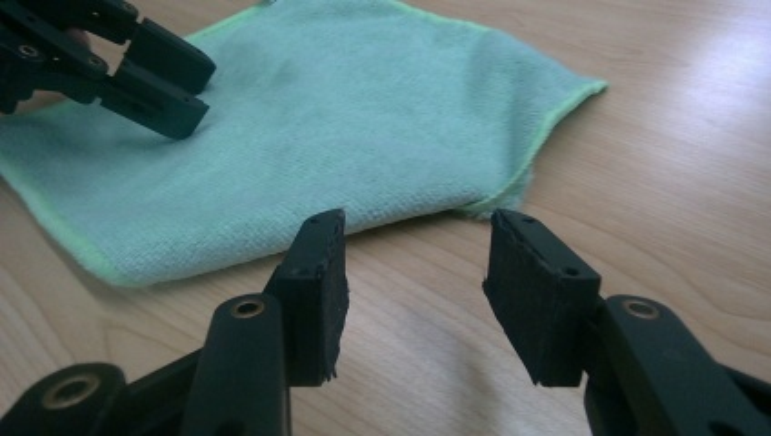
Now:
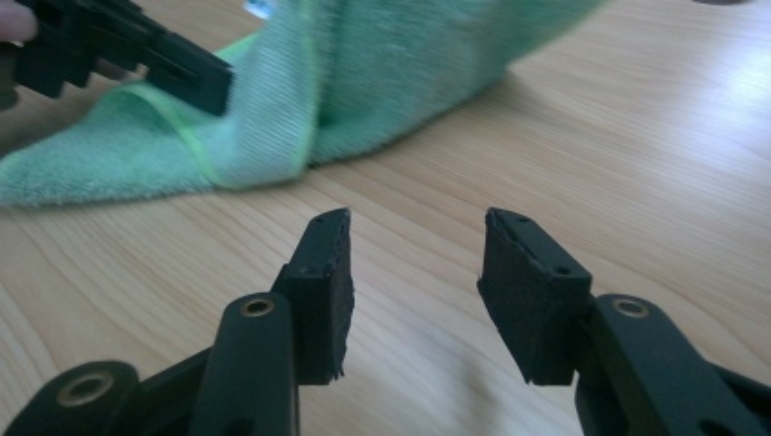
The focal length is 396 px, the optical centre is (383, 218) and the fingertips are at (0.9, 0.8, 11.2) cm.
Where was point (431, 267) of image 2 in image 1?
[430, 261]
